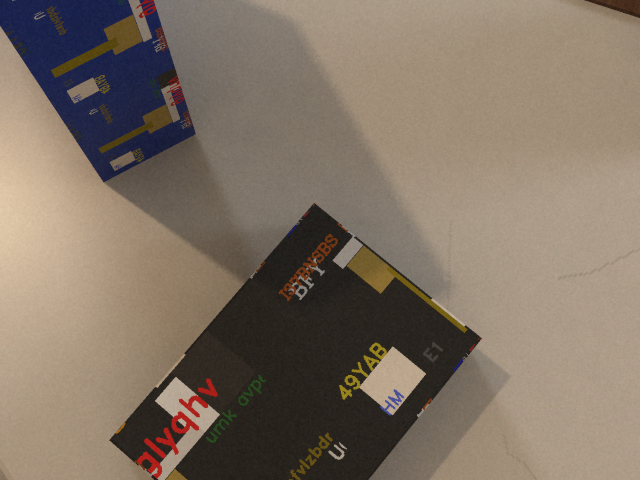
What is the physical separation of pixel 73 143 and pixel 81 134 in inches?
1.92

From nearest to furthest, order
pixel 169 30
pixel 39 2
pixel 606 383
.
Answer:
1. pixel 39 2
2. pixel 606 383
3. pixel 169 30

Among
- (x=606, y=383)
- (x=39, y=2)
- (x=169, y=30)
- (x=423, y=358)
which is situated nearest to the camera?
(x=39, y=2)

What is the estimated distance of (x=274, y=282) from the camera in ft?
1.050

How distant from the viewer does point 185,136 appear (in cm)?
35.3

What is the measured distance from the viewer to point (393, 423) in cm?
31.1

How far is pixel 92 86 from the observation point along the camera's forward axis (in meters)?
0.285

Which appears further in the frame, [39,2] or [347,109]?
[347,109]

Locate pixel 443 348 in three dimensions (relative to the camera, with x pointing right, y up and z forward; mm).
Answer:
(35, -31, 316)

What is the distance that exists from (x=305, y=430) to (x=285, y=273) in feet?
0.149

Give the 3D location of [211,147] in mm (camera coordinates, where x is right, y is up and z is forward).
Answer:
(-35, 30, 356)

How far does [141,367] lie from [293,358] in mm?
54

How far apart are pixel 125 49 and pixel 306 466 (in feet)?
0.406

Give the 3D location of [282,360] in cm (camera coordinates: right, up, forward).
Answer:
(-1.1, -3.4, 31.5)

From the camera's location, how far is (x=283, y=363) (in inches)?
12.39

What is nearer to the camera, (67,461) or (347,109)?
(67,461)

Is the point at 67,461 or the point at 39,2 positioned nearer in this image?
the point at 39,2

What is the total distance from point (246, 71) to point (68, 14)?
12.1 cm

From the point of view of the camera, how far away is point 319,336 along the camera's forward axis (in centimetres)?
31.6

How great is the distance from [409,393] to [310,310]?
0.037 meters

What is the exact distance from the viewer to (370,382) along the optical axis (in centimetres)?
31.4

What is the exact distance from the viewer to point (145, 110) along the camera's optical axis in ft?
1.041

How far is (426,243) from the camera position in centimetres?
35.0
